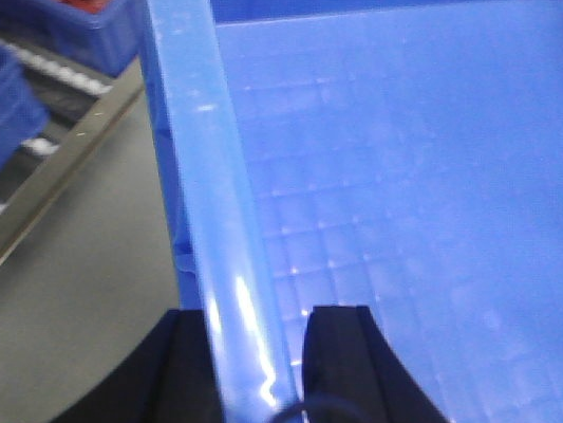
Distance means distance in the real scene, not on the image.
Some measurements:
Operator: dist the spot at pixel x=495, y=364 to the spot at pixel x=281, y=210?
Robot: ~5.4 inches
Operator: dist the spot at pixel x=303, y=414 to the spot at pixel x=548, y=400?
Robot: ~9.5 inches
Operator: dist the spot at pixel x=469, y=56 to the spot at pixel x=402, y=355?
Robot: ~8.0 inches
Operator: Please report the distance between the lens and the spot at pixel x=495, y=364.
Robot: Maybe 11.1 inches.
Operator: Does the spot at pixel x=263, y=290 fall at a range of less than 3 inches from the camera?
Robot: No.
